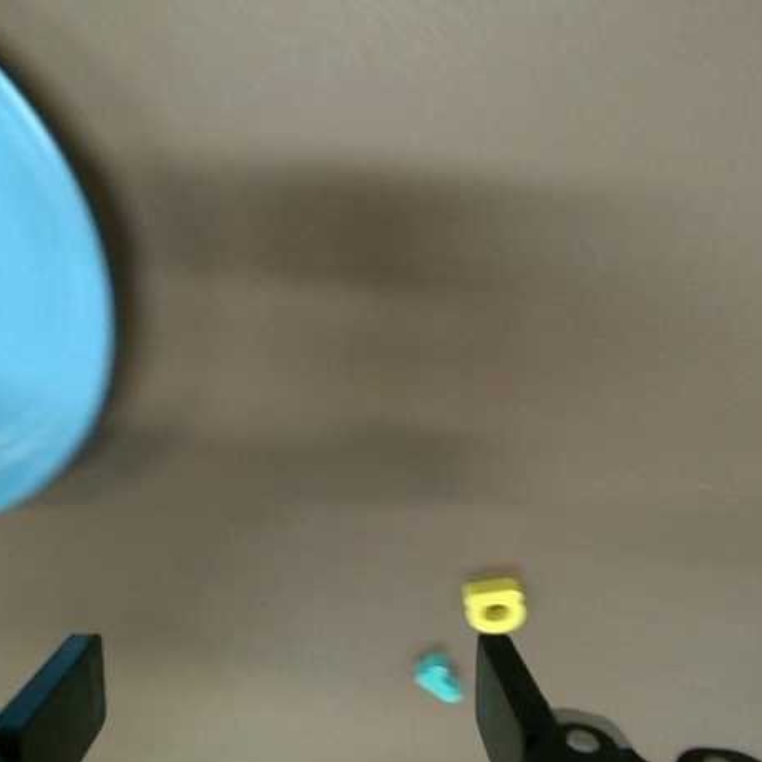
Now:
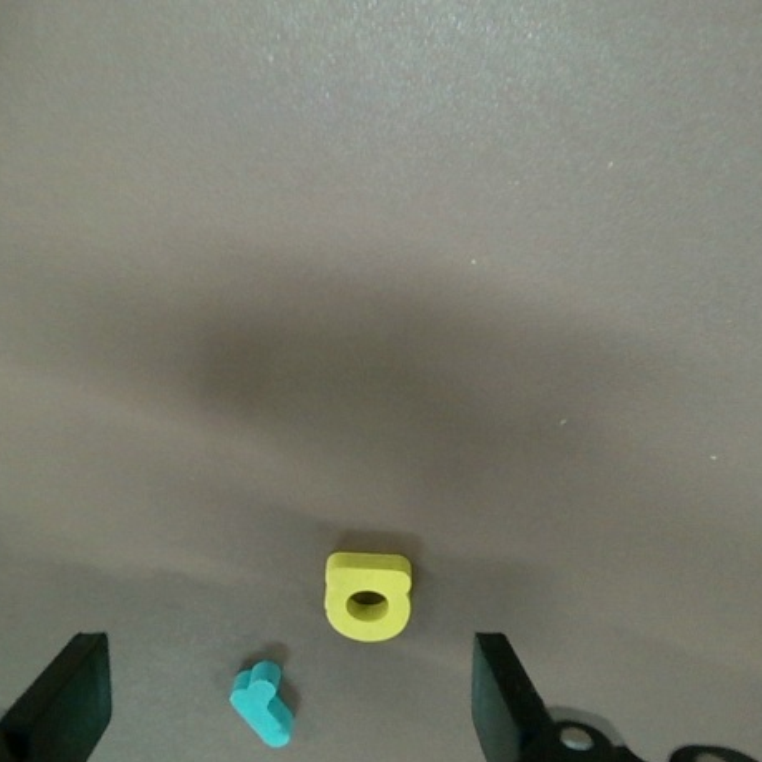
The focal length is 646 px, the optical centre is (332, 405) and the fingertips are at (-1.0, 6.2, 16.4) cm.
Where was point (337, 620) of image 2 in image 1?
[477, 623]
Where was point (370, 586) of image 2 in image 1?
[495, 602]
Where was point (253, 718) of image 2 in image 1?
[434, 688]
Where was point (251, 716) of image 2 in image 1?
[432, 687]
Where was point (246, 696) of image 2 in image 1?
[426, 676]
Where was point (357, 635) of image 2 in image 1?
[493, 629]
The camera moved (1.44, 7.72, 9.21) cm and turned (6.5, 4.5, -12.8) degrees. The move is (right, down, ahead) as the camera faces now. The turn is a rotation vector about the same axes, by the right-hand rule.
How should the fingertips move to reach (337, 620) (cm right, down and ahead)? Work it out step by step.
Match in image 1: (477, 623)
Lens distortion: small
Without the rotation = (477, 623) rotated by (-6.5, -4.5, 12.8) degrees = (369, 727)
Shift in y = 727 - 620 = 107 px
Pixels from centre = 727 - 405 = 322 px
Depth = (focal length · move down - pixels from centre · move ahead) / shift = (646 · 7.72 - 322 · 9.21) / 107 = (4987.12 - 2965.62) / 107 = 2021.5 / 107 = 18.9 cm
Right of the camera = (x - centre x) · depth / focal length = (337 - 332) · 18.9 / 646 = 0.1 cm
Down from the camera = (y - centre y) · depth / focal length = (620 - 405) · 18.9 / 646 = 6.3 cm
Offset = (right, down, depth) - fingertips = (0.1, 6.3, 18.9) - (-1.0, 6.2, 16.4) = (1.1, 0.1, 2.5) cm
Would the fingertips close on that exact spot? no
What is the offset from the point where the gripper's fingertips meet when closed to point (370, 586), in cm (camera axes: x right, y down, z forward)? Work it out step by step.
Match in image 1: (495, 602)
Lens distortion: small
Without the rotation = (495, 602) rotated by (-6.5, -4.5, 12.8) degrees = (391, 708)
Shift in y = 708 - 586 = 122 px
Pixels from centre = 708 - 405 = 303 px
Depth = (focal length · move down - pixels from centre · move ahead) / shift = (646 · 7.72 - 303 · 9.21) / 122 = (4987.12 - 2790.63) / 122 = 2196.49 / 122 = 18.0 cm
Right of the camera = (x - centre x) · depth / focal length = (370 - 332) · 18.0 / 646 = 1.1 cm
Down from the camera = (y - centre y) · depth / focal length = (586 - 405) · 18.0 / 646 = 5.0 cm
Offset = (right, down, depth) - fingertips = (1.1, 5.0, 18.0) - (-1.0, 6.2, 16.4) = (2.1, -1.2, 1.6) cm
Would the fingertips close on that exact spot? no
